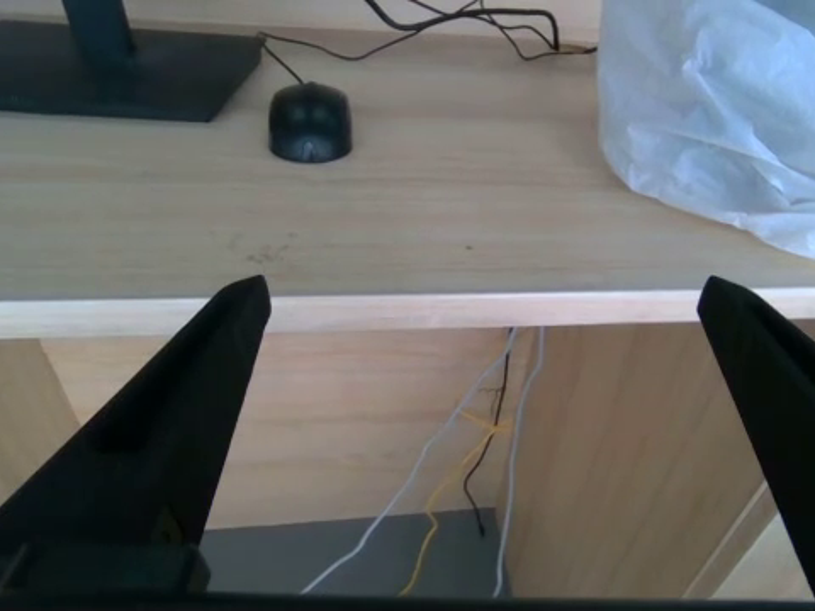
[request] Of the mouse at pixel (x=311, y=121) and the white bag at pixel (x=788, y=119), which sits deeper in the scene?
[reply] the mouse
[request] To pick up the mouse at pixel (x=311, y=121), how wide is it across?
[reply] ~0.048 m
